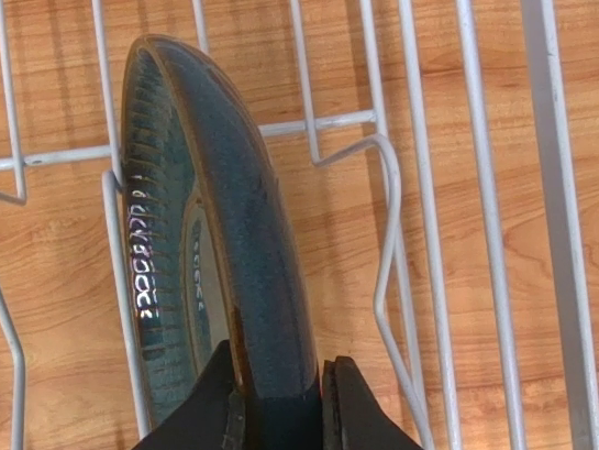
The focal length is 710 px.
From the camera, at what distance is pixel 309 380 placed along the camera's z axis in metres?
0.10

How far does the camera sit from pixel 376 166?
241 mm

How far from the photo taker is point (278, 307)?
10.5 cm

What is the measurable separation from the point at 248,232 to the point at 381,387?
146mm

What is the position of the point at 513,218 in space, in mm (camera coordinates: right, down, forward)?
(73, -2, 242)

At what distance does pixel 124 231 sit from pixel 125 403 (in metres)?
0.06

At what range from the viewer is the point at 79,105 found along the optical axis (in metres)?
0.24

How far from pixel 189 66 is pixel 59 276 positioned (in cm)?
13.1

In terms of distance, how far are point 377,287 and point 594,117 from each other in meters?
0.09

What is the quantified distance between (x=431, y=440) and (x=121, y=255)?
0.398 feet

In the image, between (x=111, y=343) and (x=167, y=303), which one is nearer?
(x=167, y=303)

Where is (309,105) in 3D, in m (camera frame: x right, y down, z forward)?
(0.003, -0.039, 0.241)

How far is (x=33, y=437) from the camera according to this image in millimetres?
234

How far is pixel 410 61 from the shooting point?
237 mm

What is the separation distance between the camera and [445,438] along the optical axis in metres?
0.24

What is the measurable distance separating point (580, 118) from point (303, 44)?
0.317 ft

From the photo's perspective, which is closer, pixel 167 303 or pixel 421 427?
pixel 167 303

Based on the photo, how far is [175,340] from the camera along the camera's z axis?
0.21 meters

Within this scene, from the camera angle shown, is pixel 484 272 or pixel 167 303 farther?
pixel 484 272

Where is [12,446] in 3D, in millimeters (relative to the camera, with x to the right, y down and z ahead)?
(-97, 75, 233)

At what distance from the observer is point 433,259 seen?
0.780ft
